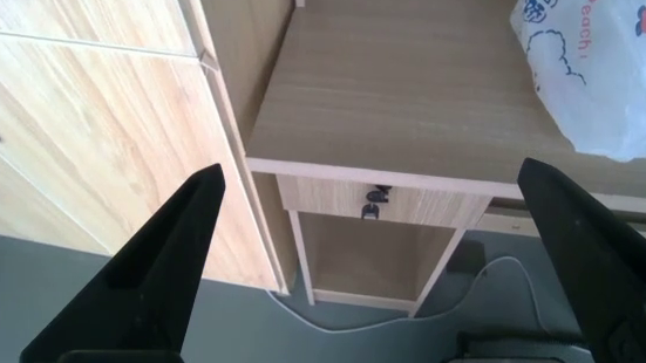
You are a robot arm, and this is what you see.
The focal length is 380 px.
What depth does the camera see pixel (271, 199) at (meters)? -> The distance between the lens and pixel (271, 199) is 0.720m.
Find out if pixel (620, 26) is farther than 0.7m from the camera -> Nope.
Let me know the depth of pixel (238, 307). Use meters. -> Pixel (238, 307) is at a depth of 1.094m.
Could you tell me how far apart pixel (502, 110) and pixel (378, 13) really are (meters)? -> The Euclidean distance from pixel (502, 110) to pixel (378, 13) measures 0.274m.
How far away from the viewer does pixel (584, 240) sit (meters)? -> Pixel (584, 240) has a depth from the camera of 0.095m.
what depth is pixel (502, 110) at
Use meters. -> The z-distance from the camera to pixel (502, 110) is 0.523m.
